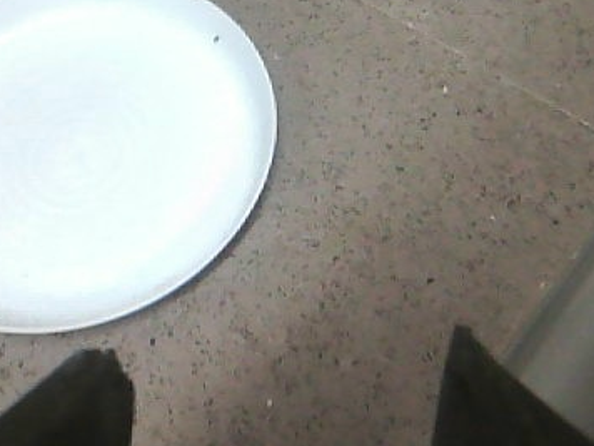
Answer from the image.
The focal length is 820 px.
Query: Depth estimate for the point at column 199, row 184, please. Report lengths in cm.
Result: That's 35.6 cm.
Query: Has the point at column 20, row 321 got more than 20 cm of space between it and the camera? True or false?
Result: true
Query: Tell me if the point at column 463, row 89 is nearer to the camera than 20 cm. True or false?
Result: false
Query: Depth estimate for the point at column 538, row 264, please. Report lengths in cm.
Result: Approximately 33.2 cm.
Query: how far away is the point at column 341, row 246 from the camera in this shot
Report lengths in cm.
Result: Around 34.2 cm.
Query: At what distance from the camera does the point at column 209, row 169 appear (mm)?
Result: About 358 mm from the camera.
